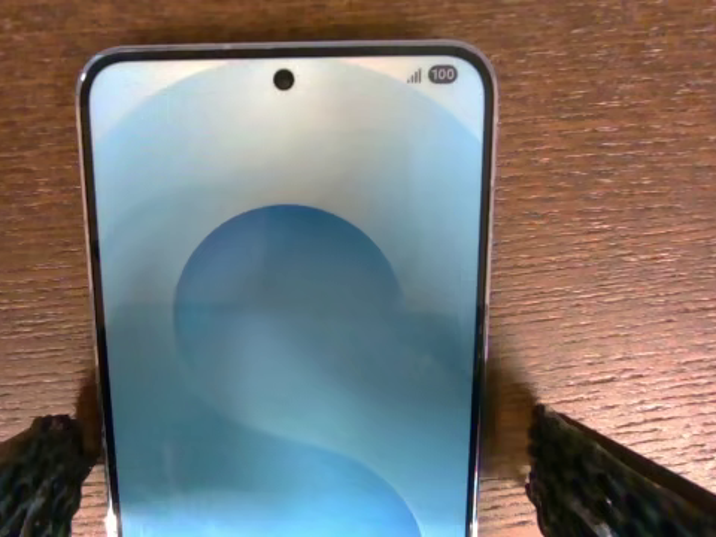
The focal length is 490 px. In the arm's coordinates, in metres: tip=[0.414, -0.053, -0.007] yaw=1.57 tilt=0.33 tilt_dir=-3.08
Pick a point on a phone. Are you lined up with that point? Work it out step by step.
Phone: at (288, 157)
Going straight down, the gripper lands at: (306, 440)
Gap right in the image ≈ -0.004 m
Gap up in the image ≈ 0.054 m
Image right, in the arm's axes = (cos(yaw), sin(yaw)) = (cos(1.57), sin(1.57)) = (0.001, 1.000)
Image up, in the arm's axes = (-sin(yaw), cos(yaw)) = (-1.000, 0.001)
Move = gap right * image right + gap up * image up = -0.004 * (0.001, 1.000) + 0.054 * (-1.000, 0.001) = (-0.054, -0.004) m
Target = tip + move = (0.414, -0.053) + (-0.054, -0.004) = (0.360, -0.057) m
Length of the move = sqrt((-0.054)^2 + (-0.004)^2) = 0.054 m
Lined up (within 0.02 m)? 0.054 >= 0.02, so no
